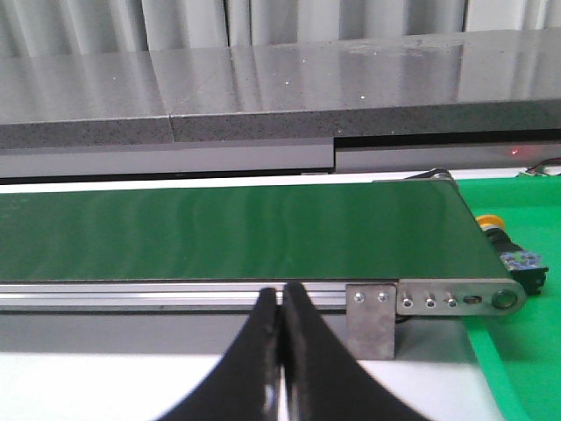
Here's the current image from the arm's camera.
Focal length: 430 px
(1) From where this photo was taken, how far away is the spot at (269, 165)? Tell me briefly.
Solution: Close to 60.1 cm.
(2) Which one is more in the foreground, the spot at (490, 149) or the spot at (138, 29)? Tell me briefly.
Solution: Going with the spot at (490, 149).
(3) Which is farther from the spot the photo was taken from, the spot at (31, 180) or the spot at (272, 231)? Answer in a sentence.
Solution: The spot at (31, 180) is the more distant one.
